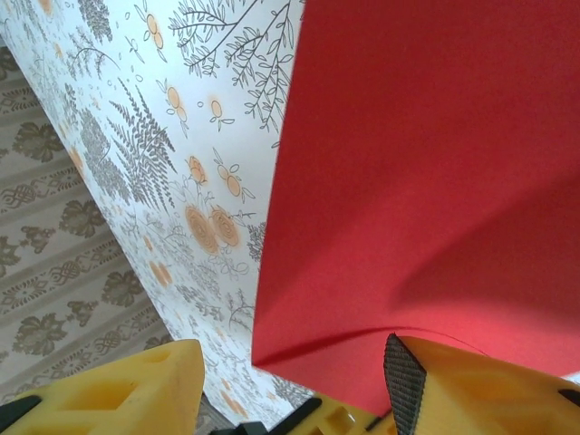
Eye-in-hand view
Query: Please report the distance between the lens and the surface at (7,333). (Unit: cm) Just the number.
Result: 53.1
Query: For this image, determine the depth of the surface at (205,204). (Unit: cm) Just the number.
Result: 23.4
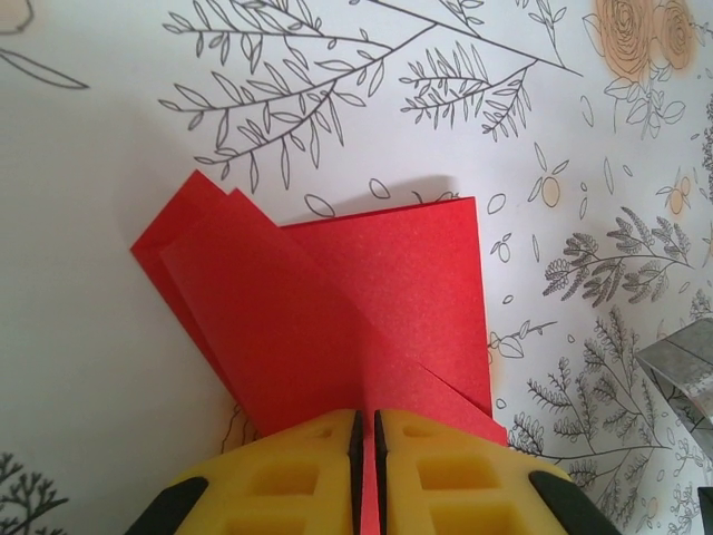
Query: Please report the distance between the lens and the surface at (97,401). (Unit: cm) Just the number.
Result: 6.9
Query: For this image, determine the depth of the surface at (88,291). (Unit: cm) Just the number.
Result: 6.8
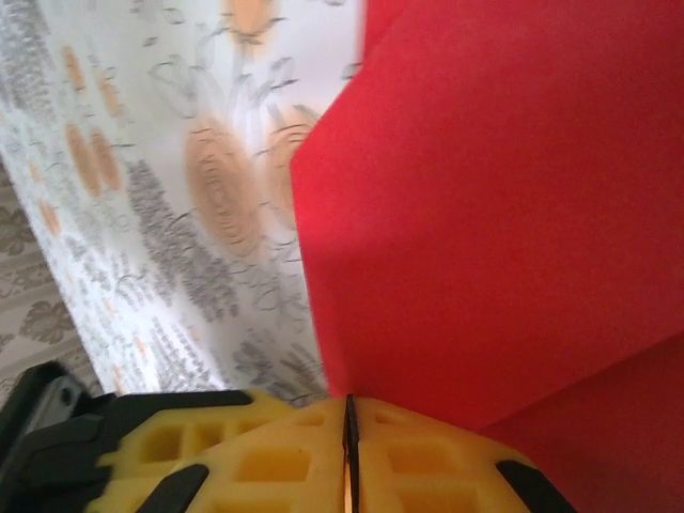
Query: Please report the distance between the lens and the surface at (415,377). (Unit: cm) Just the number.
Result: 8.0
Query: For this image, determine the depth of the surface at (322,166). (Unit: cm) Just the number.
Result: 8.1
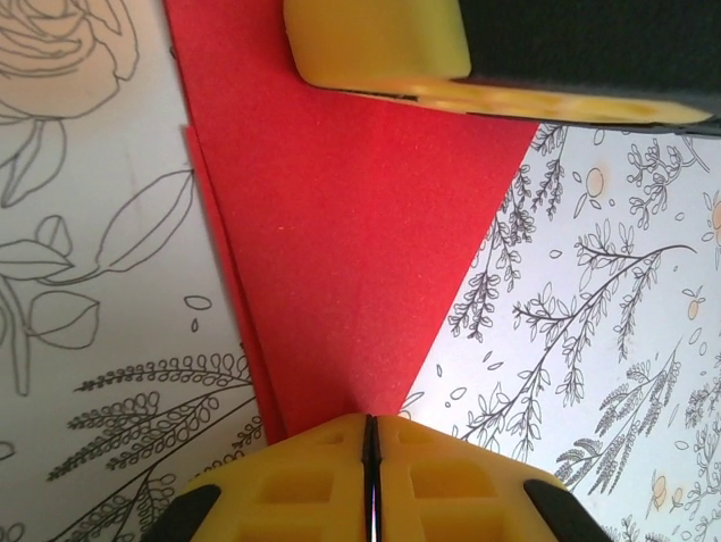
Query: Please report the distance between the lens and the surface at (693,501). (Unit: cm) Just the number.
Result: 19.7
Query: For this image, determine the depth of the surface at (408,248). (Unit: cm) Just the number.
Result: 9.8
